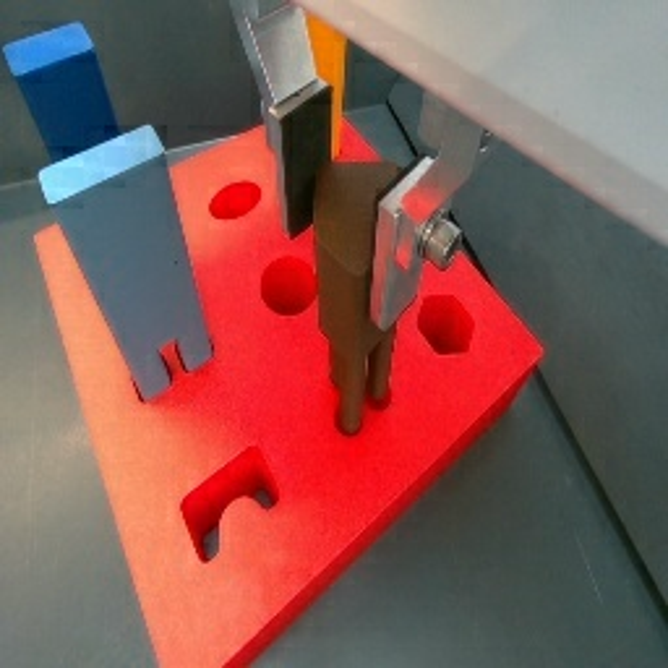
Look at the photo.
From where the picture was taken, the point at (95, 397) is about 21.2 cm away.
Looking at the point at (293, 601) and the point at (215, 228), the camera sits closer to the point at (293, 601).
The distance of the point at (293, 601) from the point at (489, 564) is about 12.0 cm.
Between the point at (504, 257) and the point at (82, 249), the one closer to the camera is the point at (82, 249).
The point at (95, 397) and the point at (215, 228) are 10.8 cm apart.
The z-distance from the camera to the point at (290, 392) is 21.8 cm.
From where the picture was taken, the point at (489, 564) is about 23.2 cm away.
